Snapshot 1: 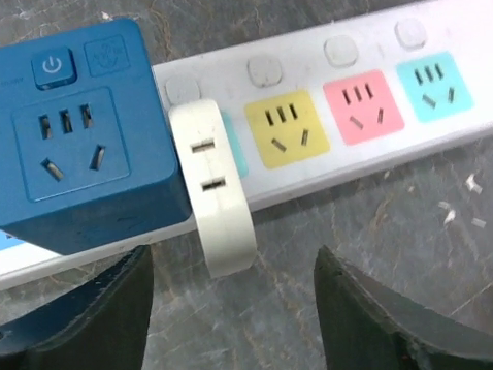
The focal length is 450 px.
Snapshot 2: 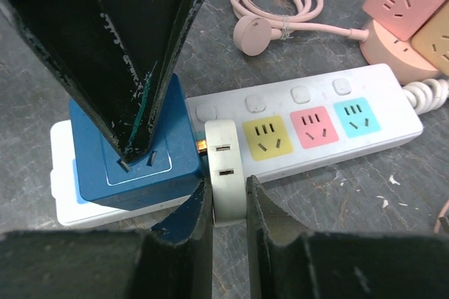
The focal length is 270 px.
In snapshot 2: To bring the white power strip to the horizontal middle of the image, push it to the left.
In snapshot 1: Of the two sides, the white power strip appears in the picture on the right.
